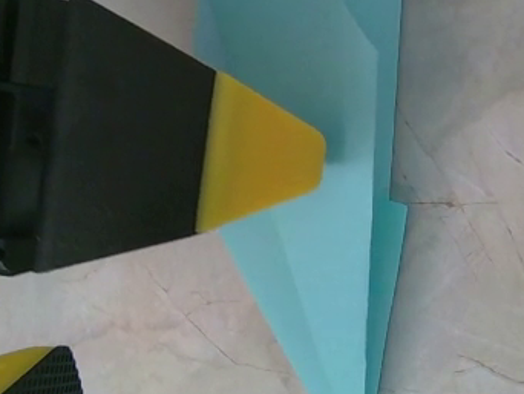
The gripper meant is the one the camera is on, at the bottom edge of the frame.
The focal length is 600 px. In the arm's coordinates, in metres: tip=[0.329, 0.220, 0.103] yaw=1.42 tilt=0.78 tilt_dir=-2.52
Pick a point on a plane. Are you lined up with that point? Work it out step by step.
Plane: at (330, 239)
Where the gripper would land, going straight down: (508, 293)
Gap right in the image ≈ -0.050 m
Gap up in the image ≈ 0.014 m
Image right, in the arm's axes = (cos(yaw), sin(yaw)) = (cos(1.42), sin(1.42)) = (0.150, 0.989)
Image up, in the arm's axes = (-sin(yaw), cos(yaw)) = (-0.989, 0.150)
Move = gap right * image right + gap up * image up = -0.050 * (0.150, 0.989) + 0.014 * (-0.989, 0.150) = (-0.021, -0.047) m
Target = tip + move = (0.329, 0.220) + (-0.021, -0.047) = (0.308, 0.173) m
Length of the move = sqrt((-0.021)^2 + (-0.047)^2) = 0.051 m
Lined up (within 0.02 m)? 0.051 >= 0.02, so no
